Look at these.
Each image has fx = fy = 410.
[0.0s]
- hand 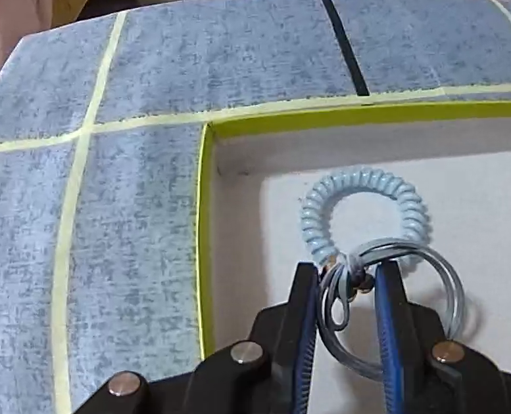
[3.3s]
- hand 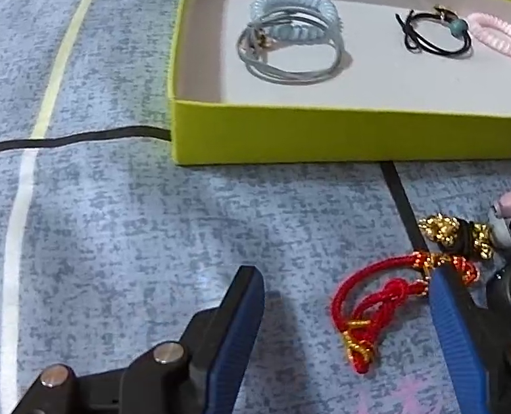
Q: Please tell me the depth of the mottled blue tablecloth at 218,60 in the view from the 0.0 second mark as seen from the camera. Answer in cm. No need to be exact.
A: 24
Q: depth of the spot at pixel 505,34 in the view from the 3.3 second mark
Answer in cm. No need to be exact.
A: 25
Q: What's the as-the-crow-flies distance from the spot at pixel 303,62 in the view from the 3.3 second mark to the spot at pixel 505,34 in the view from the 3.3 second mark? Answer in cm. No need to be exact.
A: 19
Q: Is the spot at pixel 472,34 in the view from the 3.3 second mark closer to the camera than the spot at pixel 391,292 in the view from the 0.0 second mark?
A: no
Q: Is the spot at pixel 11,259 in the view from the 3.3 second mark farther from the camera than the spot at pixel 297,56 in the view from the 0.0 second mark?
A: no
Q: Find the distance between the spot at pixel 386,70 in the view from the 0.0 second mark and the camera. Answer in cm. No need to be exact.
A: 22
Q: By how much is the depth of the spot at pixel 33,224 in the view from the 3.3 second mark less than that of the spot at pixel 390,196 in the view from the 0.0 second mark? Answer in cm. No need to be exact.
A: 3
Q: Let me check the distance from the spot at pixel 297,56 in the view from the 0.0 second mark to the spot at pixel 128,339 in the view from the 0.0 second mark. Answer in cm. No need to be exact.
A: 18
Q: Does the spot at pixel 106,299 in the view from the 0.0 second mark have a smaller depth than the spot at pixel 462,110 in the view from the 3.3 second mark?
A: yes
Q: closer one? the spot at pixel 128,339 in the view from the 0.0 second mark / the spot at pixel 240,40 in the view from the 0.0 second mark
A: spot at pixel 128,339 in the view from the 0.0 second mark
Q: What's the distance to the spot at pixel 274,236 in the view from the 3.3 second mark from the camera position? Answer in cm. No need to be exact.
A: 15
